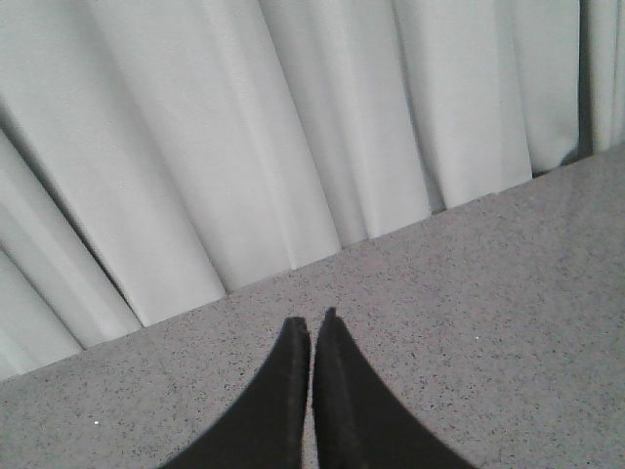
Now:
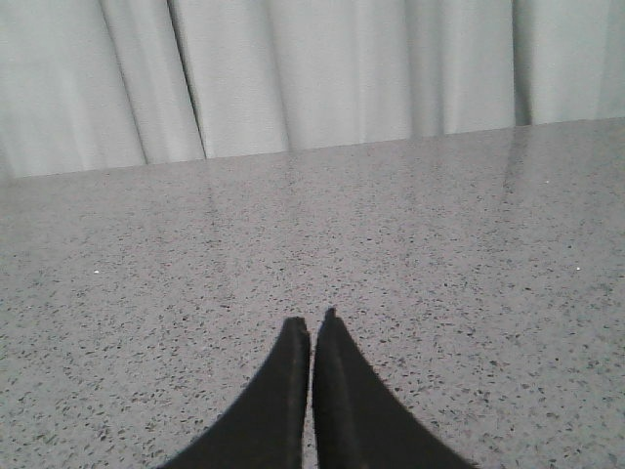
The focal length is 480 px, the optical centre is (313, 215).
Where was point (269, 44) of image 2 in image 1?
[179, 210]
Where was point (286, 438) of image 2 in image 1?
on the gripper
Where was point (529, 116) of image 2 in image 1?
[443, 201]
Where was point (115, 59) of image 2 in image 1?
[17, 272]
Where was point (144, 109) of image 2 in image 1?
[64, 305]
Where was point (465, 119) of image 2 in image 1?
[386, 220]
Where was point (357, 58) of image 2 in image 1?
[273, 204]
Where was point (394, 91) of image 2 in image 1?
[315, 219]
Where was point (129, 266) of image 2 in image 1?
out of view
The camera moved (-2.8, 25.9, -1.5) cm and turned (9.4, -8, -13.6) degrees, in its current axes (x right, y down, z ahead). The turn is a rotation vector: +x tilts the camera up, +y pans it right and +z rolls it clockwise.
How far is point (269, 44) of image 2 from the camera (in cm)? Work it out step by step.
Same point in image 1: (179, 210)
Lens distortion: small
Corrected for the turn = (179, 210) rotated by (-9.4, 8, 13.6) degrees = (243, 265)
Parallax in y = 265 − 44 = 221 px
Pixels from centre = 265 − 215 = 50 px
Depth = (focal length × move down − pixels from centre × move ahead) ÷ parallax = (480 × 25.9 − 50 × (-1.5)) ÷ 221 = (12432 − (-75)) ÷ 221 = 12507 ÷ 221 = 56.6 cm
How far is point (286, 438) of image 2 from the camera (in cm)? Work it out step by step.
Same point in image 1: it moves with the camera, so can't triangulate
Depth ≈ 6.7 cm
